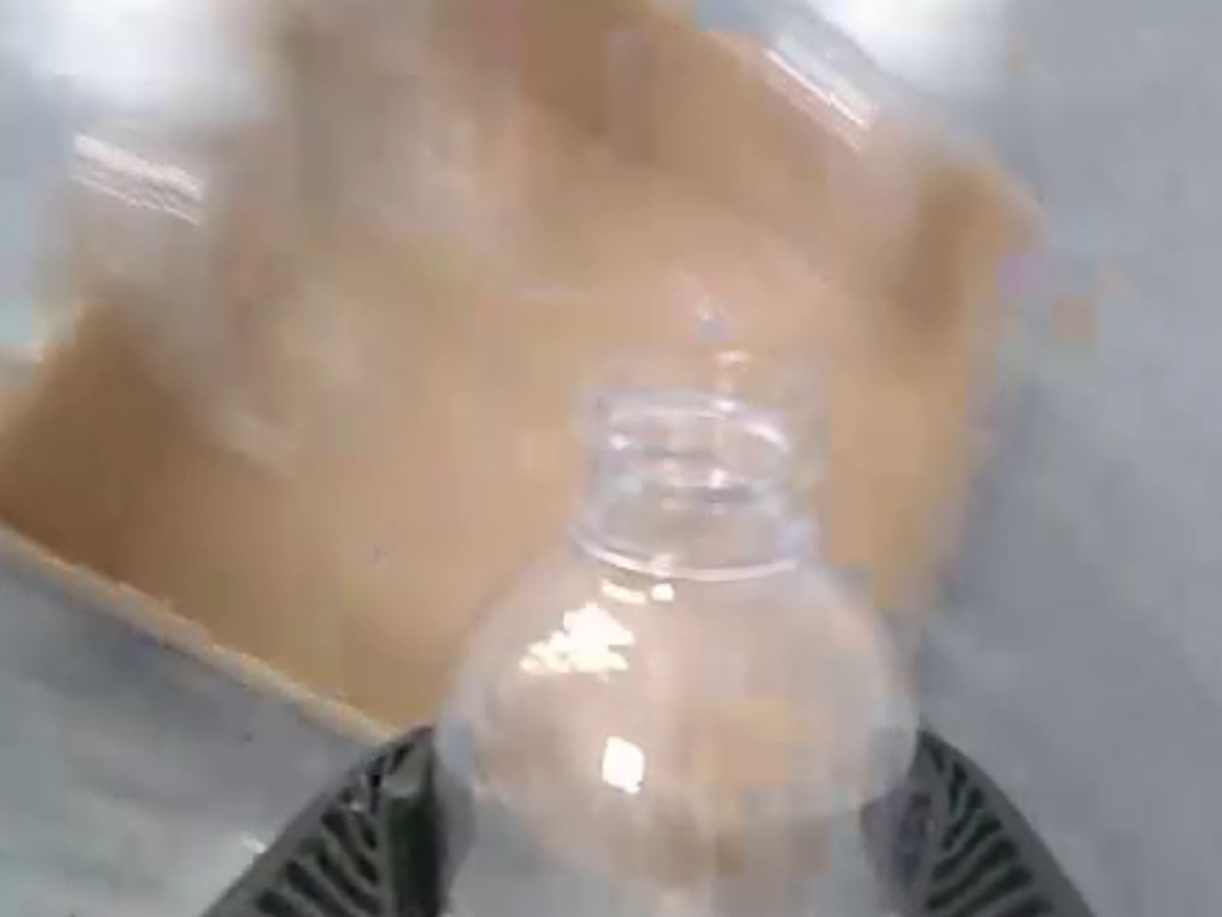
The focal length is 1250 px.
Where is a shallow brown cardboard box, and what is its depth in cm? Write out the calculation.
Pixel: (312, 501)
Endpoints: (334, 717), (716, 36)
Size in pixels = √((716 − 334)² + (717 − 36)²) = 781 px
Actual size ≈ 19.4 cm
Distance from the camera = focal length × actual size / size in pixels = 1250 × 19.4 / 781 = 31.0 cm
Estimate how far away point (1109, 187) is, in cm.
37.6
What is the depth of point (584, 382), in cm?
31.5
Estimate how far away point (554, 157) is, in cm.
33.0
